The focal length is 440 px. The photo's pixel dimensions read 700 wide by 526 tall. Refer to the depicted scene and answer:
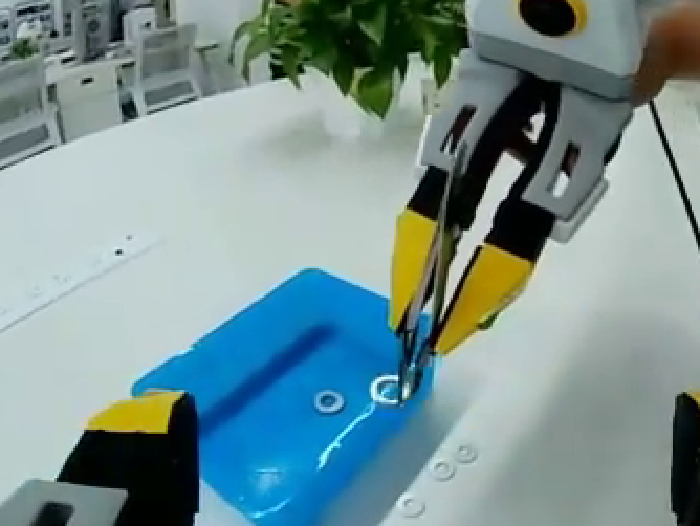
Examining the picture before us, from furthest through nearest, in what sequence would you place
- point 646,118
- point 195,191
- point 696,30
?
1. point 646,118
2. point 195,191
3. point 696,30

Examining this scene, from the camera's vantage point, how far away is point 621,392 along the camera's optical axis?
265 mm

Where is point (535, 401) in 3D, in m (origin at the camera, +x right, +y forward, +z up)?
(0.122, 0.275, -0.099)

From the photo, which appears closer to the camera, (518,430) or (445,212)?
(445,212)

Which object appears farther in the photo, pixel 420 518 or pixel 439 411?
pixel 439 411

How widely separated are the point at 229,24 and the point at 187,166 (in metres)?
2.687

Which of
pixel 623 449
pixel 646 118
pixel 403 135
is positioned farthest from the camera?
pixel 646 118

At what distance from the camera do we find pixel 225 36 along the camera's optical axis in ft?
9.309

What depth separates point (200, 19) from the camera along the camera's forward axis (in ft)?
9.604

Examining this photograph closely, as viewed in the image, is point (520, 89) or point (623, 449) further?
point (623, 449)

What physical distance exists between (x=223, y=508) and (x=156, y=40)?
280.7 centimetres

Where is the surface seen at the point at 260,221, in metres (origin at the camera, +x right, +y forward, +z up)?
(-0.105, 0.510, 0.047)

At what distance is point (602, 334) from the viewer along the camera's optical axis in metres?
0.316

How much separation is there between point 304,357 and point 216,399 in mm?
75

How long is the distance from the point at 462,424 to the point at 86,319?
0.337 meters

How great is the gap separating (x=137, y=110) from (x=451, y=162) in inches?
107.10

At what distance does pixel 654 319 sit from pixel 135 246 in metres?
0.539

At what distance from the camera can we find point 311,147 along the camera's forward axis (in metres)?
0.719

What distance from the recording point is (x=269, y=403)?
0.954 ft

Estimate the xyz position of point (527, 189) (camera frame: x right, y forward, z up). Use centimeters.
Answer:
(6.9, 16.2, 2.8)

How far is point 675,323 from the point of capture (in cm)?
30.9

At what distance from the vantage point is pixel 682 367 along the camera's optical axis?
268 millimetres

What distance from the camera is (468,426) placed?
0.267 m
